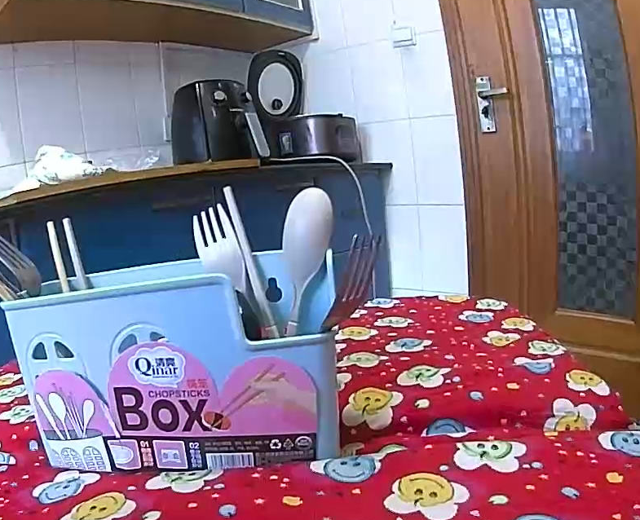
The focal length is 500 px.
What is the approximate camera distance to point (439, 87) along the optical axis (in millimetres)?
1556

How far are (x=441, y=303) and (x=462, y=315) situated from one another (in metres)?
0.046

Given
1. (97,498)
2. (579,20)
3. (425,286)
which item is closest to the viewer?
(97,498)

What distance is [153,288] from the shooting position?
23.6 cm

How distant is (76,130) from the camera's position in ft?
4.361

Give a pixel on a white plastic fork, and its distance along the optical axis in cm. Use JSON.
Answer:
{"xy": [218, 247], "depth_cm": 29.5}

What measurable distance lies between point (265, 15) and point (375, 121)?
52.0cm

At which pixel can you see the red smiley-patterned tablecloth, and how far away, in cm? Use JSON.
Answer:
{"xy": [352, 483], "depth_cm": 22.2}

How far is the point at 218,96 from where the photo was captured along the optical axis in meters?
1.365

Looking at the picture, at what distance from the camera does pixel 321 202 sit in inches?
11.38

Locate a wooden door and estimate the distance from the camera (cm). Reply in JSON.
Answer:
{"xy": [564, 101], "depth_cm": 132.5}

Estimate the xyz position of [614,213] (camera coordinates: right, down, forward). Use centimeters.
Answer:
(86.2, -19.1, 130.3)

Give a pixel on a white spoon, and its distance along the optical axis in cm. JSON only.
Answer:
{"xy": [306, 231], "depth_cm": 28.6}

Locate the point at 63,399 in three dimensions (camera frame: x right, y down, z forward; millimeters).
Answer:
(-146, 73, 249)

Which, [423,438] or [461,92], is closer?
[423,438]

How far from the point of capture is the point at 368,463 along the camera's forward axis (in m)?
0.238

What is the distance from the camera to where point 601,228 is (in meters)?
1.332

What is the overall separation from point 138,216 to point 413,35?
1.141 m

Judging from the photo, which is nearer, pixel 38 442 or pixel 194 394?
pixel 194 394

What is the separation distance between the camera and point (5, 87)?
1144 mm

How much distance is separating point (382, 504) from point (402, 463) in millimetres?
36
